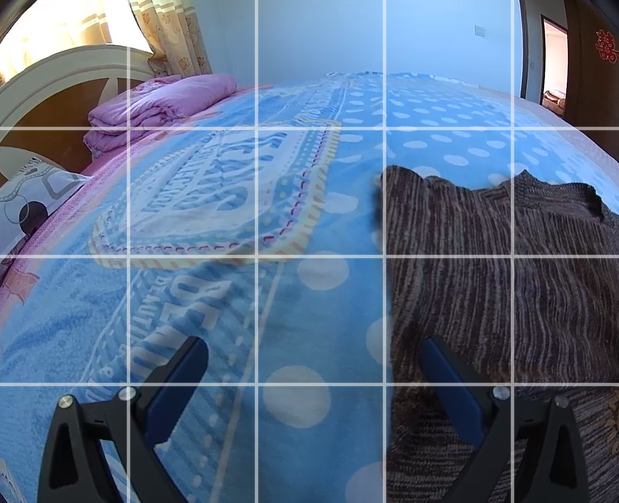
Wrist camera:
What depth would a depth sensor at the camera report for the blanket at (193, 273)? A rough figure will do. 0.16 metres
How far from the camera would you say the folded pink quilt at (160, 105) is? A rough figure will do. 0.59 metres
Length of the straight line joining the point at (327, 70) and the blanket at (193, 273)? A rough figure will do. 2.07 metres
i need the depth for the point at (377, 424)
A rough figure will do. 0.08 metres
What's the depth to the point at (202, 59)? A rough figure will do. 1.19 metres
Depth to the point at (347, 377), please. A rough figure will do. 0.10 metres
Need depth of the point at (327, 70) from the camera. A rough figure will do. 1.63 metres
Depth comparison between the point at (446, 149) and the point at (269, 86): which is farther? The point at (269, 86)
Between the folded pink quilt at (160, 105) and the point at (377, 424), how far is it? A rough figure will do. 0.88 metres
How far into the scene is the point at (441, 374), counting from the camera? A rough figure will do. 0.08 metres
